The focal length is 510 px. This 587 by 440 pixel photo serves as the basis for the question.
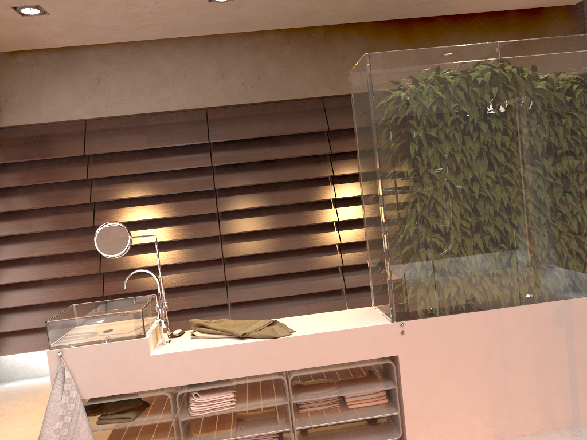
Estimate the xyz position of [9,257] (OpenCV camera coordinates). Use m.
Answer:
(-2.24, 0.30, 4.01)

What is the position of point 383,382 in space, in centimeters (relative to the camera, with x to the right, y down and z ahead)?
(42, 76, 237)

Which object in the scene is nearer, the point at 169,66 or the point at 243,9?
the point at 243,9

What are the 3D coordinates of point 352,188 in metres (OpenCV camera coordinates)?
(0.50, -0.27, 4.26)

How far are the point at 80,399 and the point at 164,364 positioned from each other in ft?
1.22

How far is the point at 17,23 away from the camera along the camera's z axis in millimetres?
3245

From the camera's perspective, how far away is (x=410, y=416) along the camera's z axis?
232 cm

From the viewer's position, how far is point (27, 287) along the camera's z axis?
409cm

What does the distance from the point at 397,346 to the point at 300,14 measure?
2493mm

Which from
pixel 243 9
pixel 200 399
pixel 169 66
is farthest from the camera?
pixel 169 66

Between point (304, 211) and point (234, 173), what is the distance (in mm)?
656

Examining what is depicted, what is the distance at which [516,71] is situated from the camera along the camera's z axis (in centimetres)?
228

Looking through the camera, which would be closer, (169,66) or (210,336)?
(210,336)

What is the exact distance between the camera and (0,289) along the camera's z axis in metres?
4.08

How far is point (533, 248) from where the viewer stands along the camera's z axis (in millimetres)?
2327

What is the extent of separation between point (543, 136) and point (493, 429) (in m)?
1.37

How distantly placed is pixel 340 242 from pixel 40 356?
8.80ft

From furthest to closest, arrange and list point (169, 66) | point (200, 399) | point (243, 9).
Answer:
point (169, 66) → point (243, 9) → point (200, 399)

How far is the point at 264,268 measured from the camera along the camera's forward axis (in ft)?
13.8

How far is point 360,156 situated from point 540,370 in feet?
4.30

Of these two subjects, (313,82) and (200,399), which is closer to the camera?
(200,399)

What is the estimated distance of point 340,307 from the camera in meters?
4.27

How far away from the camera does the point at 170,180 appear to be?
4141mm
